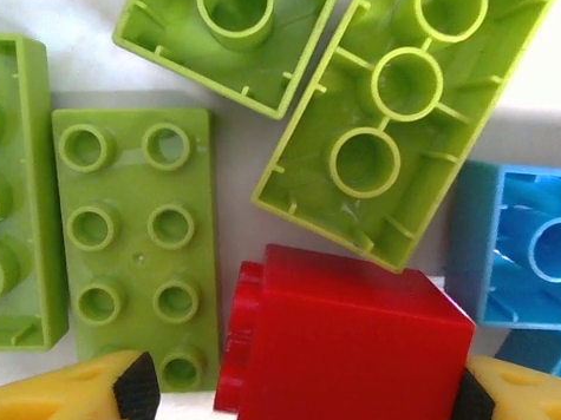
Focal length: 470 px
which one closer to camera, the point at (514,116) or the red brick at (341,362)? Reply in plain English. -> the red brick at (341,362)
what is distance of the point at (56,140) to the camera
Reply in plain English. -> It's 0.095 meters away.
Along the viewing direction, how far away is the point at (473,192)? Reply in plain English. -> Close to 0.096 meters.
How far off is the point at (56,140) from the red brick at (341,362)? Reply in plain English. -> Just about 0.071 meters.
Compute the depth of the point at (229,360) in camera coordinates. Reply in plain English. -> The point at (229,360) sits about 0.085 meters away.
